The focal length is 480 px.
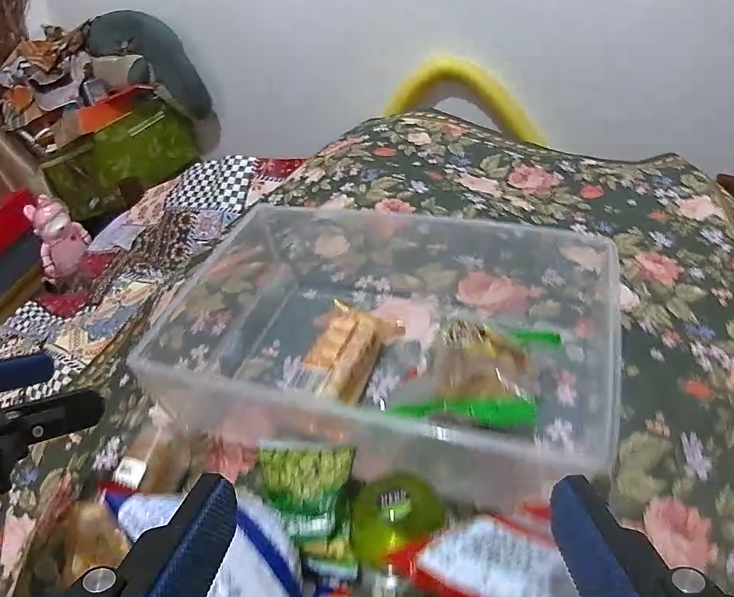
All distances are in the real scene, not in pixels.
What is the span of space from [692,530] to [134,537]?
269 mm

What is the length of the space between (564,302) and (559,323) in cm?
2.0

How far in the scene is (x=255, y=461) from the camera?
0.270 metres

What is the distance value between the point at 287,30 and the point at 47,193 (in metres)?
1.041

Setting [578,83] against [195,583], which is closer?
[195,583]

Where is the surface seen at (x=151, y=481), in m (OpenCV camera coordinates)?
(-0.128, 0.103, 0.247)

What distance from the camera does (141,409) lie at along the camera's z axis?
319 millimetres

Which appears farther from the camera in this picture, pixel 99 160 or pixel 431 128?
pixel 99 160

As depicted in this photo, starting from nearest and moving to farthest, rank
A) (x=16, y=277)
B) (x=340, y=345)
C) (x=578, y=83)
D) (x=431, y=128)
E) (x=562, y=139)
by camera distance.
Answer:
(x=340, y=345) < (x=431, y=128) < (x=16, y=277) < (x=578, y=83) < (x=562, y=139)

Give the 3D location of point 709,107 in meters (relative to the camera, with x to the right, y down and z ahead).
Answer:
(0.961, -0.592, 1.049)

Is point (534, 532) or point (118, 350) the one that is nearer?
point (534, 532)

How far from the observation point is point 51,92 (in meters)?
1.386

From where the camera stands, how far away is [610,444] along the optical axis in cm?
16.8

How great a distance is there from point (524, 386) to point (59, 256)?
1.083 metres

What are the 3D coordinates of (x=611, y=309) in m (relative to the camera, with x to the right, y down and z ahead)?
(0.124, 0.003, 0.224)

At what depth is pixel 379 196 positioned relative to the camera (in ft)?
1.628

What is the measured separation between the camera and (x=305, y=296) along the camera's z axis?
0.379 meters

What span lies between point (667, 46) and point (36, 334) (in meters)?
1.635

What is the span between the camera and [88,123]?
1281 millimetres

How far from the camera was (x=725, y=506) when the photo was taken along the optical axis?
0.624 ft

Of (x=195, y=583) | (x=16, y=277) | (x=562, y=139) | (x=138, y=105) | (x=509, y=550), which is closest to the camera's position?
(x=195, y=583)

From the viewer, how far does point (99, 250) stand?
988 mm

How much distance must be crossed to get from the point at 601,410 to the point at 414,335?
158 millimetres
